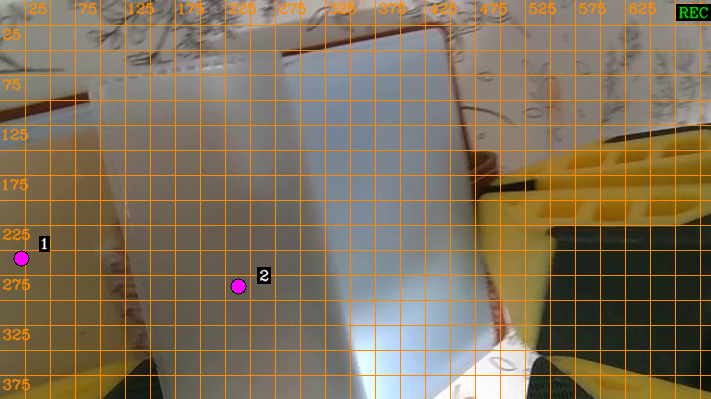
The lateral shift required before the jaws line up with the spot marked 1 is 6.1 centimeters left.
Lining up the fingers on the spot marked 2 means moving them 2.0 centimeters left and 1.2 centimeters up.
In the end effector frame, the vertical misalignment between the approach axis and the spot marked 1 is 1.7 centimeters up.
